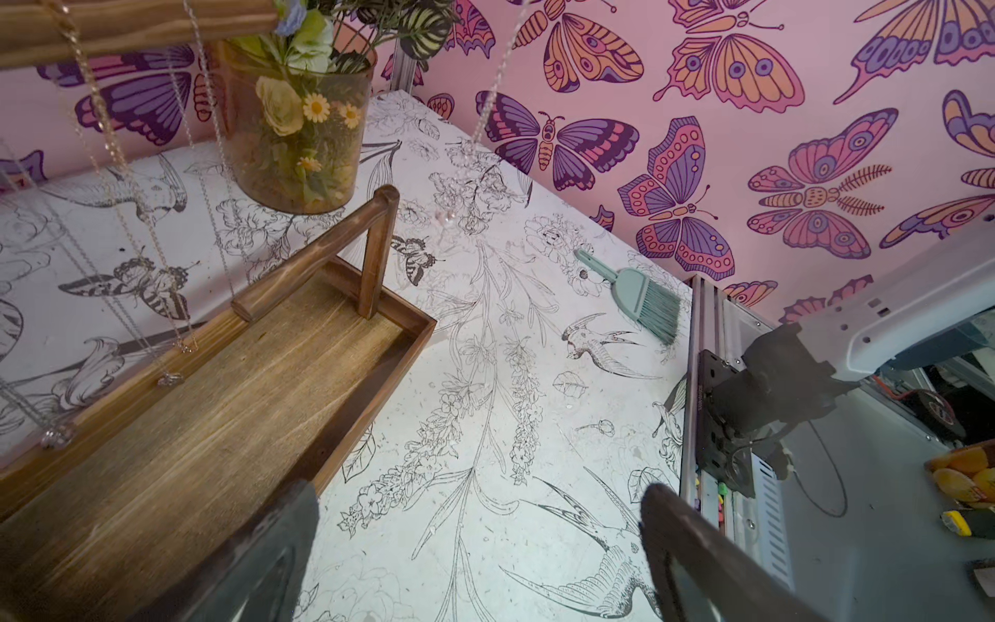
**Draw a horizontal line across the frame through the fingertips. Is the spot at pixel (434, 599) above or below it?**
below

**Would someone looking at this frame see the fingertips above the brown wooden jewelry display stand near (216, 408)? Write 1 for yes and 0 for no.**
0

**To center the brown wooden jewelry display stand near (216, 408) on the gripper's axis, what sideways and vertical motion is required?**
213 millimetres to the left / 109 millimetres down

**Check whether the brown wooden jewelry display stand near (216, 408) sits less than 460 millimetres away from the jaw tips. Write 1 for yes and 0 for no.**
1

